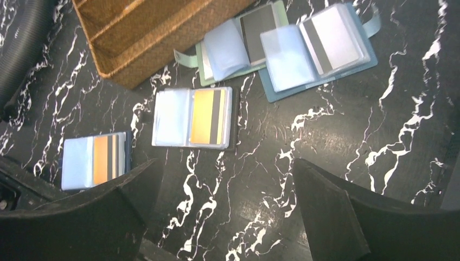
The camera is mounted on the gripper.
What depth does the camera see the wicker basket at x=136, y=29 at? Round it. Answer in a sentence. In this image, the depth of the wicker basket at x=136, y=29 is roughly 43 centimetres.
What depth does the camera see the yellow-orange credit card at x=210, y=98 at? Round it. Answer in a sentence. In this image, the depth of the yellow-orange credit card at x=210, y=98 is roughly 38 centimetres.
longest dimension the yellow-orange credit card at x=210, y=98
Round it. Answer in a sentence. From one end to the other, the yellow-orange credit card at x=210, y=98 is roughly 9 centimetres.
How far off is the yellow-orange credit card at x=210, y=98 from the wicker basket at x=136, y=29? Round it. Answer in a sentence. The yellow-orange credit card at x=210, y=98 lies at a distance from the wicker basket at x=136, y=29 of about 20 centimetres.
